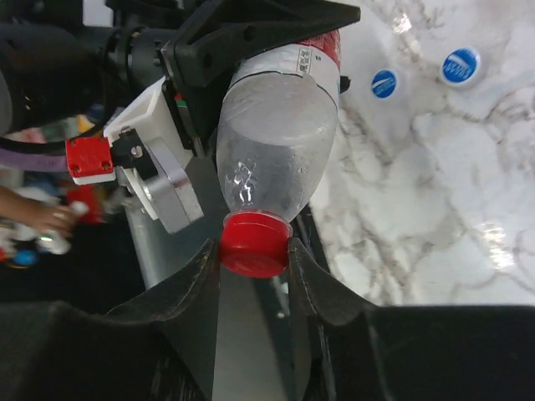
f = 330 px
The span of the bottle near (279,110) from edge to edge is 59 millimeters.
Judging by eye, the red cap near (253,246) is 134 millimeters from the camera.
